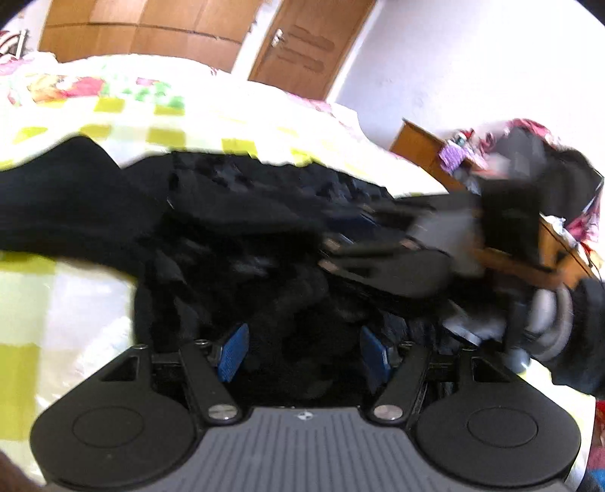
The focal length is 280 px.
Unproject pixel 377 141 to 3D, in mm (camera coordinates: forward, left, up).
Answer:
(2141, -607, 1014)

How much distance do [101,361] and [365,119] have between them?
103.16 inches

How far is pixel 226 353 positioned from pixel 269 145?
1.273 feet

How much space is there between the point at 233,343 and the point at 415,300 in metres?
0.09

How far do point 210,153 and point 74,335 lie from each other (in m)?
0.27

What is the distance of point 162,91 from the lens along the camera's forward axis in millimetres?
405

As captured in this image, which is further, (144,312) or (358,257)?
(358,257)

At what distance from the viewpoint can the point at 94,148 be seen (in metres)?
0.18

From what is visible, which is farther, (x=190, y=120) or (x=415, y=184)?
(x=415, y=184)

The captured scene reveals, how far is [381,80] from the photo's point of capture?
2075 mm

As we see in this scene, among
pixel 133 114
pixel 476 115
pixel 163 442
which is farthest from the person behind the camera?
pixel 476 115

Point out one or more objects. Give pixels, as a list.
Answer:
- black fuzzy knit garment [235, 234]

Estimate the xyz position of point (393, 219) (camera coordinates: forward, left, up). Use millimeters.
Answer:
(193, -63, 31)

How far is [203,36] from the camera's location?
4.701 ft

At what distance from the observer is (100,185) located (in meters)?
0.18

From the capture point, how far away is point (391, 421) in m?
0.06

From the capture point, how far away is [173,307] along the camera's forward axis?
15.3cm

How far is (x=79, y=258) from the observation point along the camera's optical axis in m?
0.15
